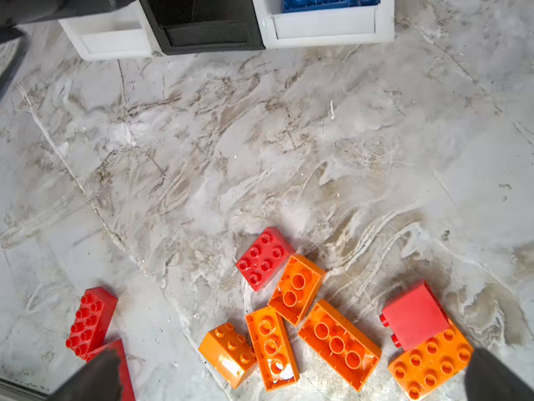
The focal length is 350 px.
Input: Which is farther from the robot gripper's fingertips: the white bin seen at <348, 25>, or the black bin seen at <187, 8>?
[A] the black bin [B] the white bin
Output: A
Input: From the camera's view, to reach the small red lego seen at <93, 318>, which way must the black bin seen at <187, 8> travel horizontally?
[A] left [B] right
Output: A
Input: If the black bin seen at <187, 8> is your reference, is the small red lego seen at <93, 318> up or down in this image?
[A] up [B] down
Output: B
